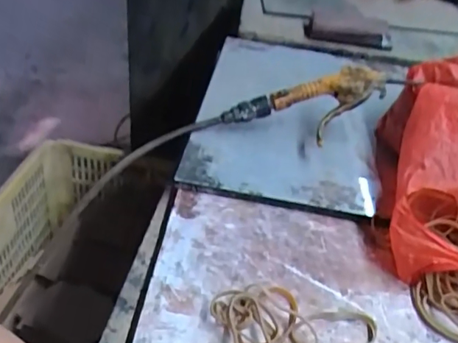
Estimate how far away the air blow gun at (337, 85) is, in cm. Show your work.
Endpoints: (220, 118), (421, 81)
Real size ≈ 23.7 cm
Apparent size = √((421 − 220)² + (118 − 81)²) = 204 px
Focal length ≈ 510 px
Distance = focal length × real size / apparent size = 510 × 23.7 / 204 = 59.2 cm
